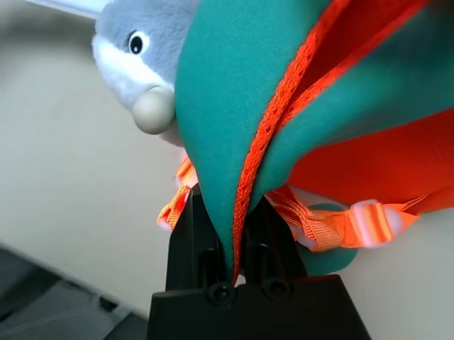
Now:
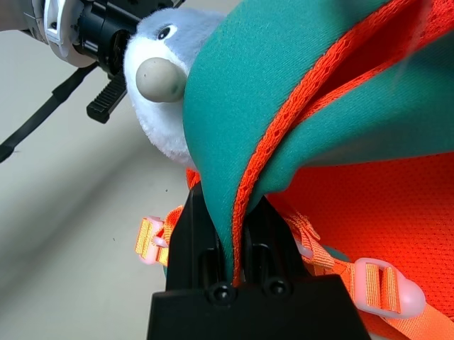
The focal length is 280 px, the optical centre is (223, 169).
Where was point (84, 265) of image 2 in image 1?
[98, 167]
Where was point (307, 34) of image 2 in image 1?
moved
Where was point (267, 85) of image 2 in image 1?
moved
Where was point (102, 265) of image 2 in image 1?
[114, 168]
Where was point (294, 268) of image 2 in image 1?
on the gripper
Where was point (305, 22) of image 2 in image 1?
moved
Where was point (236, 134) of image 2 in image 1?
moved
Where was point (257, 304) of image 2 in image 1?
on the gripper
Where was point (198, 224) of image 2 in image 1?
on the gripper
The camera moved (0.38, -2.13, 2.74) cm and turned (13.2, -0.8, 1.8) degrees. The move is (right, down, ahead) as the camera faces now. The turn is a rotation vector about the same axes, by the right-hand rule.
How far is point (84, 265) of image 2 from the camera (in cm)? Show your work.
In image 1: (98, 167)
Lens distortion: small
Corrected for the turn = (98, 167) rotated by (-13.2, 0.8, -1.8) degrees = (100, 236)
Parallax in y = 236 − 265 = -29 px
Pixels from centre = 236 − 169 = 67 px
Depth = (focal length × move down − pixels from centre × move ahead) / parallax = (280 × (-2.13) − 67 × 2.74) / (-29) = (-596.4 − 183.58) / (-29) = -779.98 / (-29) = 26.9 cm
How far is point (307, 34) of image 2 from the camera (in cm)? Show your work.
In image 1: it moved, so can't triangulate
Depth by eye ≈ 6.6 cm
